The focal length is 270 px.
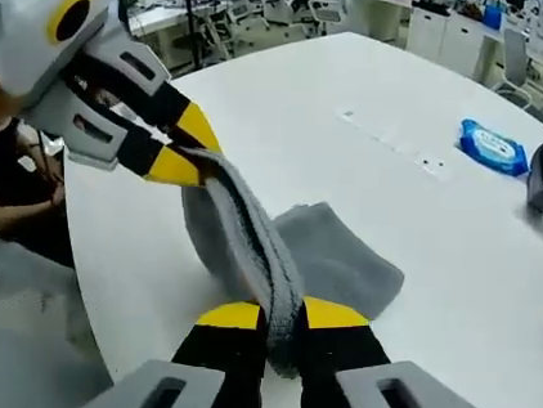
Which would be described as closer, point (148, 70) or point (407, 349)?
point (148, 70)

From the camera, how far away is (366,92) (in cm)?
62.6

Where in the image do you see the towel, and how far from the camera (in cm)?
(260, 245), 12.4 cm

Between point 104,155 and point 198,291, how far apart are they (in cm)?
22.9

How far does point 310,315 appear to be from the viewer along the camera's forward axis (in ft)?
0.308

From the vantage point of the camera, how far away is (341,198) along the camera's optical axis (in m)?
0.403

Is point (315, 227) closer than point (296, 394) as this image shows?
No

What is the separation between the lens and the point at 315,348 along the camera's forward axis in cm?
7.5

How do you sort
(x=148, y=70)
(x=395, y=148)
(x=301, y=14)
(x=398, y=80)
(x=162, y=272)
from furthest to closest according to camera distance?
1. (x=301, y=14)
2. (x=398, y=80)
3. (x=395, y=148)
4. (x=162, y=272)
5. (x=148, y=70)

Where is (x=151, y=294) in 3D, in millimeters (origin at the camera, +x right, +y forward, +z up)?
(-154, 315, -119)

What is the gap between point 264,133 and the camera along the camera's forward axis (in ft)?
1.715

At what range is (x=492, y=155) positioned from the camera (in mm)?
419

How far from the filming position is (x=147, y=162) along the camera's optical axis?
14.8cm

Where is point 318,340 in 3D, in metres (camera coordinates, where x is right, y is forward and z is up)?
(0.015, 0.079, -0.044)

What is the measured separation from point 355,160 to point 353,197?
8.9 cm

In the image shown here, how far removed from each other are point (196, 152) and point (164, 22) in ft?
7.387

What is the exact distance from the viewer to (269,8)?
3402mm

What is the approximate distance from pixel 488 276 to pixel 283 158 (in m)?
0.389

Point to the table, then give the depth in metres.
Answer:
[299, 110], 0.575 metres
